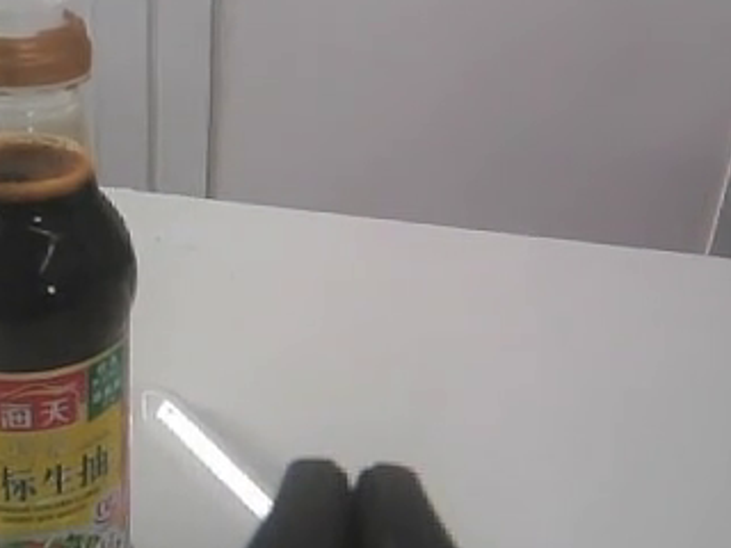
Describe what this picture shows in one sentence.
A bottle of dark liquid with a colourful Chinese label stands at the left of a white surface, with dark gripper tips at the bottom and a pale grey background behind.
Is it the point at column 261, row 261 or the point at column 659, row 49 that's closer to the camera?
The point at column 261, row 261.
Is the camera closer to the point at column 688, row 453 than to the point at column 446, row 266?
Yes.
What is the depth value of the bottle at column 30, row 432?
Roughly 0.348 metres.
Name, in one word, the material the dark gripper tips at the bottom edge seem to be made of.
Rubber
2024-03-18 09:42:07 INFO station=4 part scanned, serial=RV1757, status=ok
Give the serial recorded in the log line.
The serial recorded is RV1757.
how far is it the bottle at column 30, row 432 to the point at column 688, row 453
Roughly 0.331 metres.
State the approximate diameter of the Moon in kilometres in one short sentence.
The Moon is about 3,475 kilometres across.
